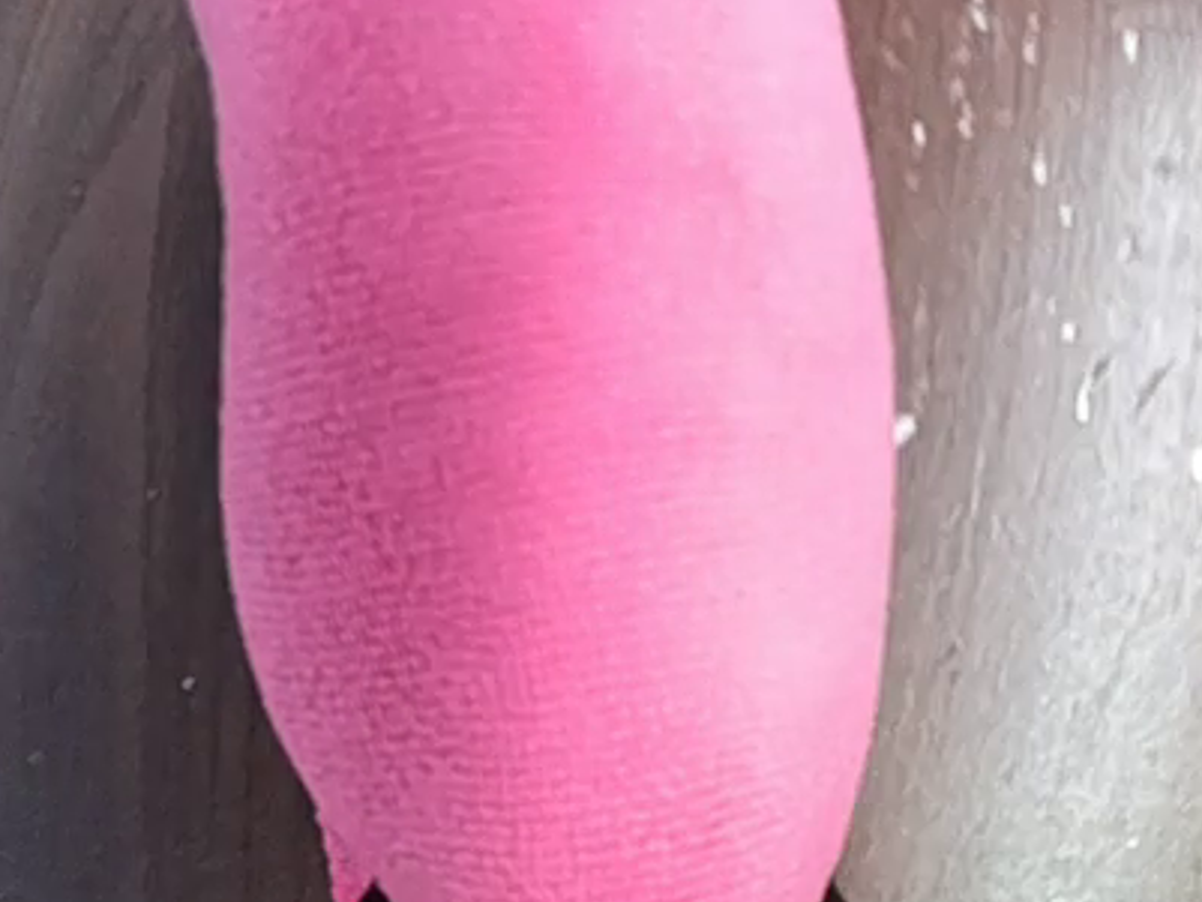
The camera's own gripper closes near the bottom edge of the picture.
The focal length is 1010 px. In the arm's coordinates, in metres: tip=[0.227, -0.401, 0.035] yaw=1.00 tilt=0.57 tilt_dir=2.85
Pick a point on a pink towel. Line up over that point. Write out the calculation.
Pink towel: at (556, 412)
Spot straight below the gripper: (602, 876)
Error right in the image ≈ 0.002 m
Error up in the image ≈ 0.044 m
Image right, in the arm's axes = (cos(yaw), sin(yaw)) = (cos(1.00), sin(1.00)) = (0.540, 0.841)
Image up, in the arm's axes = (-sin(yaw), cos(yaw)) = (-0.841, 0.540)
Move = error right × image right + error up × image up = 0.002 × (0.540, 0.841) + 0.044 × (-0.841, 0.540) = (-0.036, 0.025) m
Goal = tip + move = (0.227, -0.401) + (-0.036, 0.025) = (0.191, -0.376) m
Distance to move = √((-0.036)² + 0.025²) = 0.044 m
Lined up already (within 0.02 m)? 0.044 ≥ 0.02, so no
